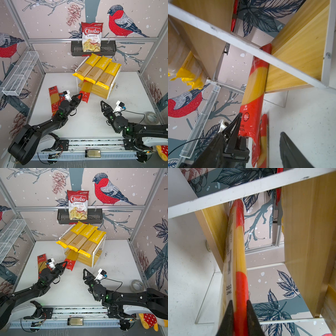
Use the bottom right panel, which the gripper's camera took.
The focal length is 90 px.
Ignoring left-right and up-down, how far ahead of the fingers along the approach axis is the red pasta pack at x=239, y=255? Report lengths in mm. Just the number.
35
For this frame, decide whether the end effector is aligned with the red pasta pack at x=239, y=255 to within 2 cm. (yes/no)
no
